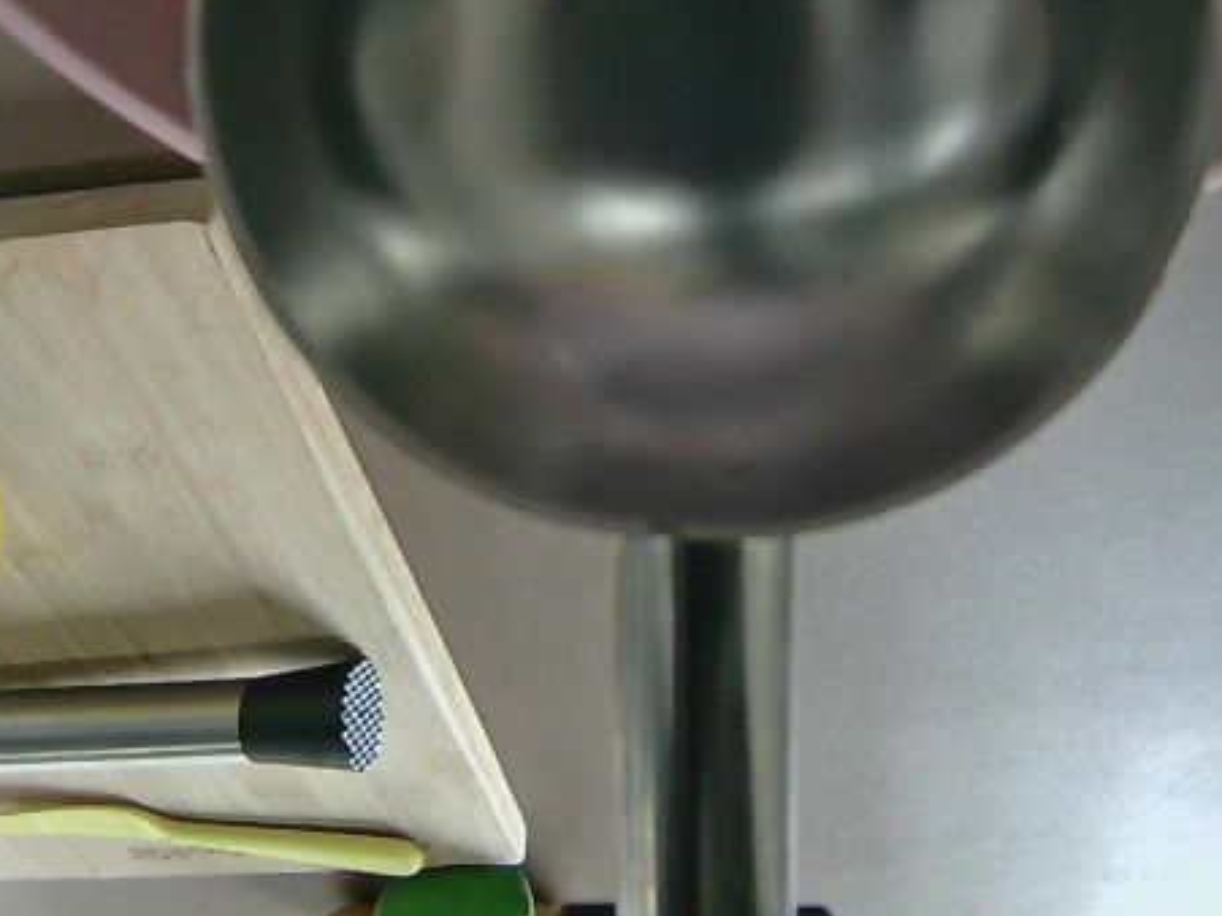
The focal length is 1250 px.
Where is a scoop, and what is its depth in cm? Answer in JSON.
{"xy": [711, 31], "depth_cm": 9.0}
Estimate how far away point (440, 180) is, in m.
0.10
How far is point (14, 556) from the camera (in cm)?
35.1
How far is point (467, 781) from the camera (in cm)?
43.6
